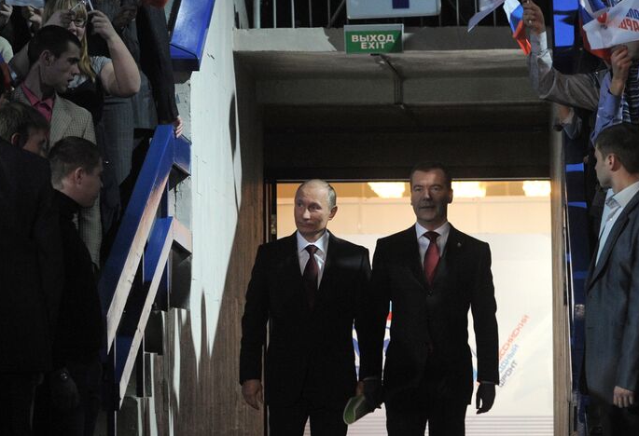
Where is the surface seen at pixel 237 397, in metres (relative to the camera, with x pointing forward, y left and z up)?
(10.07, 0.57, -1.24)

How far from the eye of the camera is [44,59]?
18.9 feet

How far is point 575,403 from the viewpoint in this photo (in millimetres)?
6722

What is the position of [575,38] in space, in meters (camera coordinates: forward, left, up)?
(7.96, -1.40, 0.98)

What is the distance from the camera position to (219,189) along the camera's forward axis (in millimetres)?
9754

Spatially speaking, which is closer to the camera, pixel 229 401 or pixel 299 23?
pixel 229 401

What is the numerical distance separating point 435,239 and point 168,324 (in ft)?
5.41

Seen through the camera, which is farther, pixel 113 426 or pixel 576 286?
pixel 576 286

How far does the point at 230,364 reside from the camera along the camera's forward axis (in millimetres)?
9925

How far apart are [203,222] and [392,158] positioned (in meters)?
3.76

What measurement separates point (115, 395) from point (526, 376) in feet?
25.6

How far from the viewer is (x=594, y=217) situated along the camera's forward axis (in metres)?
6.75

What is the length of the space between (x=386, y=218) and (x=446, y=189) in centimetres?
718

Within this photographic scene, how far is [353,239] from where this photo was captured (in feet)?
44.2

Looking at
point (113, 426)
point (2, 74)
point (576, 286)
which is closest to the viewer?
point (2, 74)

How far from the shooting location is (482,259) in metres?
6.27

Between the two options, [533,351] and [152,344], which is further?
[533,351]

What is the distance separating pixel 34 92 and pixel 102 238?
0.76m

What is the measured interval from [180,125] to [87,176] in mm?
2935

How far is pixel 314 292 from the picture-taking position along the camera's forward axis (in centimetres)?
652

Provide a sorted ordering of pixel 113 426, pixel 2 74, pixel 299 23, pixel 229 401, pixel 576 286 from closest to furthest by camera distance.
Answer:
1. pixel 2 74
2. pixel 113 426
3. pixel 576 286
4. pixel 229 401
5. pixel 299 23

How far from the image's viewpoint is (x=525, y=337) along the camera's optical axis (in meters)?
13.0

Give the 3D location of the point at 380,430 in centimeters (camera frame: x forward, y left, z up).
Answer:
(1275, -53, -187)
